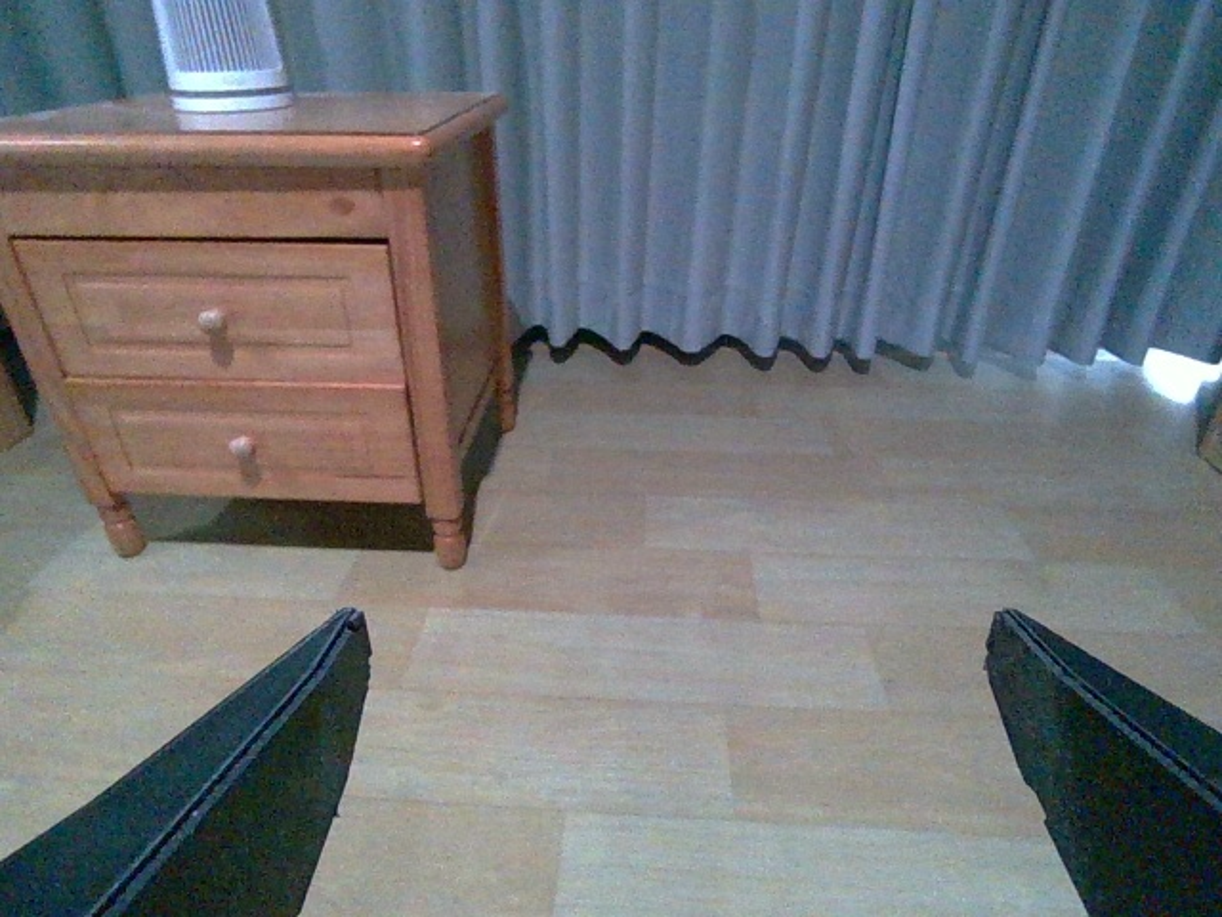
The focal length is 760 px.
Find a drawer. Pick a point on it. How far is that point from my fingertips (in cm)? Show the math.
Where the fingertips would meet: pixel (671, 638), depth ≈ 10.0 cm
Drawer: pixel (149, 310), depth ≈ 77.0 cm
Ahead = object depth − fingertip depth = 77.0 − 10.0 = 67.0 cm
Right of the fingertips ≈ -48.0 cm
Down from the fingertips ≈ -18.3 cm
Straight-line distance = √(ahead² + right² + down²) = √(67.0² + (-48.0)² + (-18.3)²) = 84.4 cm
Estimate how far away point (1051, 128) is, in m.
1.074
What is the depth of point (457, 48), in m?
1.075
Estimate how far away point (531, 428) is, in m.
1.263
